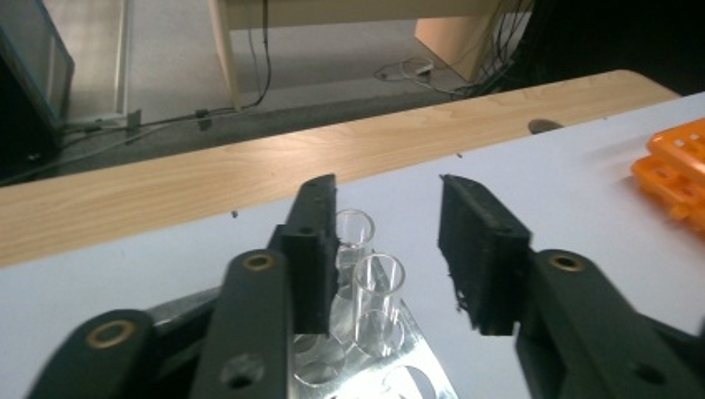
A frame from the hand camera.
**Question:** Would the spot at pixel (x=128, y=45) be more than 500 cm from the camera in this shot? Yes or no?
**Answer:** no

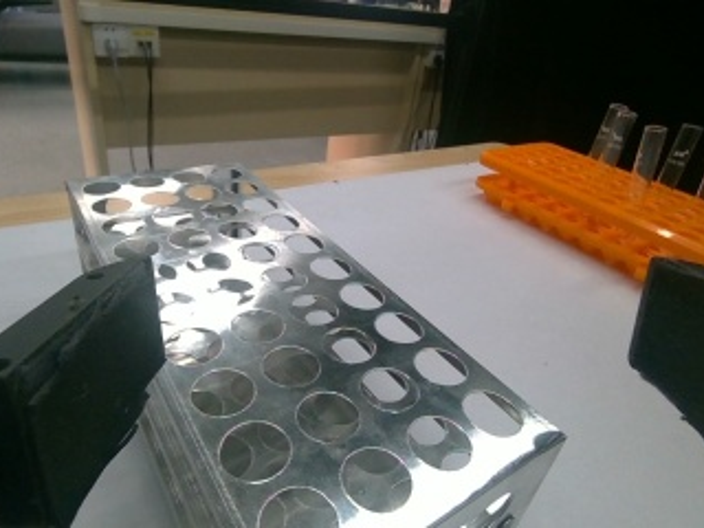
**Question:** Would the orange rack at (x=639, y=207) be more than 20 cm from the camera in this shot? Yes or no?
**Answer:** yes

